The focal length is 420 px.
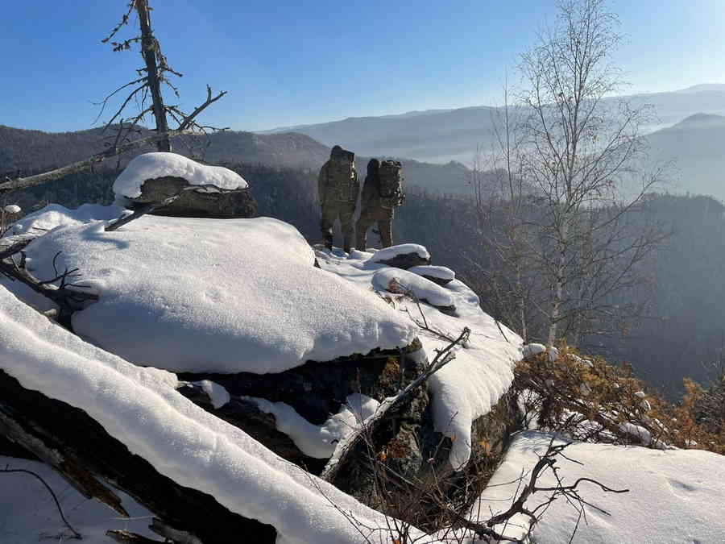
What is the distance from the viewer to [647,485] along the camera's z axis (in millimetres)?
3068

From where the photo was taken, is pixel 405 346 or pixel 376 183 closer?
pixel 405 346

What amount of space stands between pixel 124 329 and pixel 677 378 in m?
73.1

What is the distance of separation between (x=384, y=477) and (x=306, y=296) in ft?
5.16

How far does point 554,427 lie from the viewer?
497cm

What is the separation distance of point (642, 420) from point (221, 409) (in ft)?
16.2

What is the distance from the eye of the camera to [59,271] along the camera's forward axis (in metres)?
3.33

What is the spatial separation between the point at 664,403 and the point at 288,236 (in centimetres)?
576

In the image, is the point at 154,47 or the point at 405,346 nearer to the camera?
the point at 405,346

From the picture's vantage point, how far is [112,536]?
1.67 metres

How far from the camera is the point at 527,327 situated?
42.6 feet

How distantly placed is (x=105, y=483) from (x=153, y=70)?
11.4 metres

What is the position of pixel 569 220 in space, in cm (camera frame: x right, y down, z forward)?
(543, -135, 1109)

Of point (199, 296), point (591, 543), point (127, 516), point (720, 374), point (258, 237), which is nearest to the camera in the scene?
point (127, 516)

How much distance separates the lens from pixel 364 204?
10.8 m

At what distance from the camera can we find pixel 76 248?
360cm

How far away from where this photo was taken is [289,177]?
6350 centimetres

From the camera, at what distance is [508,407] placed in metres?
4.70

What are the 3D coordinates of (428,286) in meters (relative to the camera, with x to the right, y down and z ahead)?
(1.17, 0.26, 7.51)

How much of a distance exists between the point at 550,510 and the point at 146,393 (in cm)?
247

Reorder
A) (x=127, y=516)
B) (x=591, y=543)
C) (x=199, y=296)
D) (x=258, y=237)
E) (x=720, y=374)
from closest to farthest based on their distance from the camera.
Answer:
(x=127, y=516) → (x=591, y=543) → (x=199, y=296) → (x=258, y=237) → (x=720, y=374)

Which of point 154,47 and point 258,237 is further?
point 154,47

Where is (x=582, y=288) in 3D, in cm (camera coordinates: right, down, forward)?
(620, 48, 1188)
